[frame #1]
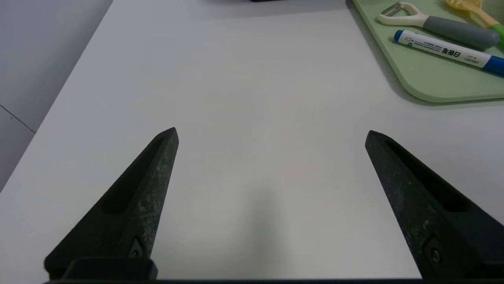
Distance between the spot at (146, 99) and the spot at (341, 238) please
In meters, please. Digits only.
0.261

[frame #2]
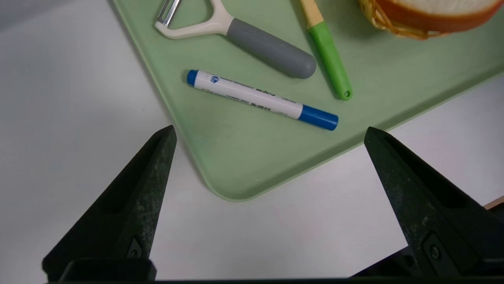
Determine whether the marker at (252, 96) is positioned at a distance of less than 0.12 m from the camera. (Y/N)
N

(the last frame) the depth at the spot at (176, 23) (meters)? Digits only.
0.229

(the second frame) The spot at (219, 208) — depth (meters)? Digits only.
0.255

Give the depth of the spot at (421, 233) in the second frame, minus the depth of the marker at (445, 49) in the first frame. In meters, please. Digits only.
-0.222

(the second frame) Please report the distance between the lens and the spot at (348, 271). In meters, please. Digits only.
0.282

